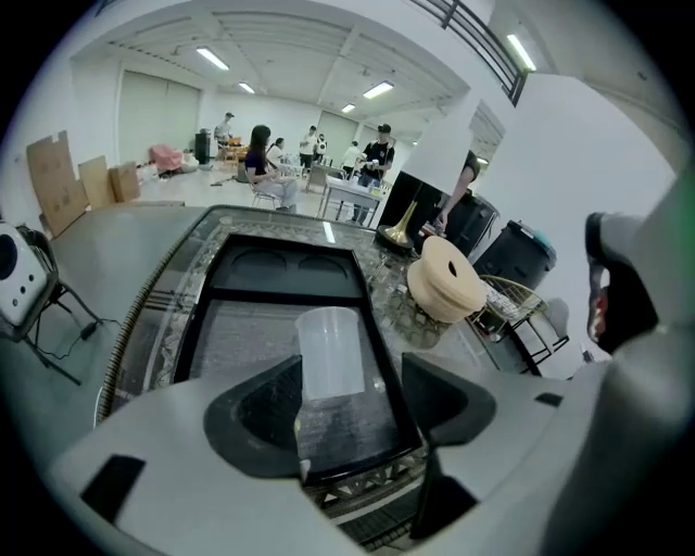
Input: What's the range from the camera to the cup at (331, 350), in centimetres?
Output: 14.7
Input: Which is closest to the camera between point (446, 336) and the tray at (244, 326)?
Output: tray at (244, 326)
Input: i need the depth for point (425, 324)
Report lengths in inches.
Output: 11.9
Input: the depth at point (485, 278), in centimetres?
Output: 109.7
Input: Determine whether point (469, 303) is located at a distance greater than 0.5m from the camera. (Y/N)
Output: N
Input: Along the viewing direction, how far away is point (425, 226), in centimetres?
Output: 152.8
